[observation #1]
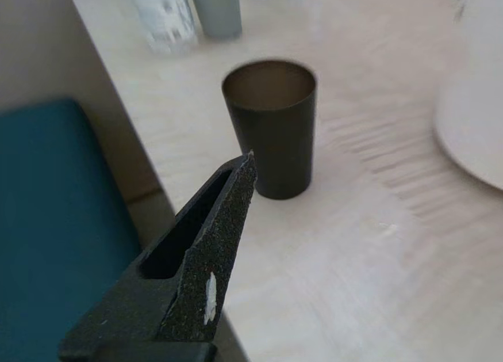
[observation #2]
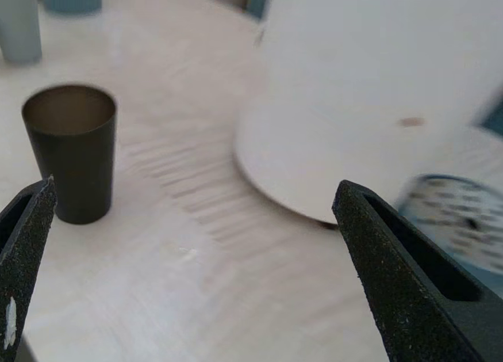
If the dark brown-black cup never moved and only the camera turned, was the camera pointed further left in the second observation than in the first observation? no
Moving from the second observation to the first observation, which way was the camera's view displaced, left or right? left
